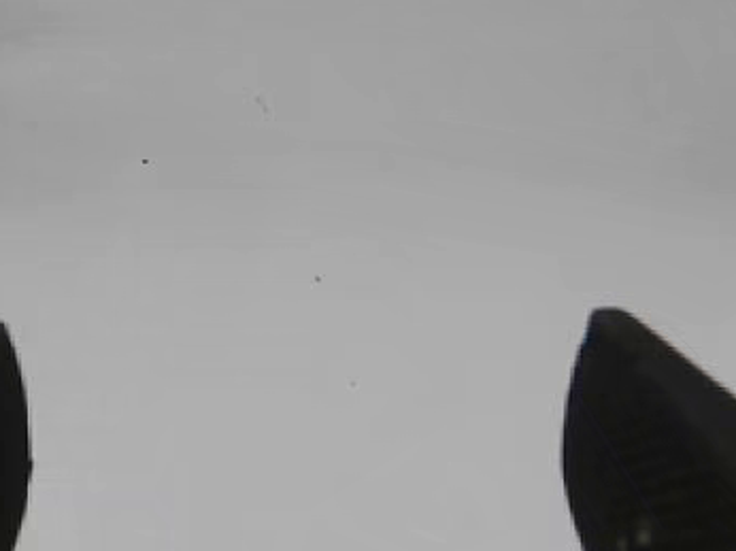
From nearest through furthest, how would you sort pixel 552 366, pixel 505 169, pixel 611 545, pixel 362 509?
pixel 611 545 < pixel 362 509 < pixel 552 366 < pixel 505 169

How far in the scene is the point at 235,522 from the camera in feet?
1.145

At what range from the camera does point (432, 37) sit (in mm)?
476

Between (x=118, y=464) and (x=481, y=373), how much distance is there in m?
0.133

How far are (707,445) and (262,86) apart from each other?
378 millimetres

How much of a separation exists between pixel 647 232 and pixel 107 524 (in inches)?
9.34

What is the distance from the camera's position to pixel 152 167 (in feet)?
1.379

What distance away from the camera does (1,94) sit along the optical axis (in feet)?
1.415

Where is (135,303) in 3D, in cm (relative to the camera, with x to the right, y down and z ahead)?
(-8.7, 1.0, 38.7)

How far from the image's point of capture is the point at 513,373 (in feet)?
1.279

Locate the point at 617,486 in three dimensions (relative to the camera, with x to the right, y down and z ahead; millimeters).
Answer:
(25, 21, 110)

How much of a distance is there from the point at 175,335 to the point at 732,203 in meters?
0.236

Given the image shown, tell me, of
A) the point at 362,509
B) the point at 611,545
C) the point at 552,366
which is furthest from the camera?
the point at 552,366

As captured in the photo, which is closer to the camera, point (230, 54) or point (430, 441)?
point (430, 441)

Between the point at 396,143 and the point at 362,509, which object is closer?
the point at 362,509

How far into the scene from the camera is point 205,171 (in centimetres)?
42.2

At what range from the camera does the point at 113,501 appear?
0.347 m

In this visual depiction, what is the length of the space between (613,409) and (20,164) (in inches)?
13.82

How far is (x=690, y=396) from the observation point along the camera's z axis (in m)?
0.100

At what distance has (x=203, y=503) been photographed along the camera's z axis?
351mm

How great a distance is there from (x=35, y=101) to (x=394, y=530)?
0.754 feet

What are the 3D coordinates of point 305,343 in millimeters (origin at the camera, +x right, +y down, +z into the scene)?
(-23, 25, 386)

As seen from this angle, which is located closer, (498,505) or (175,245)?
(498,505)
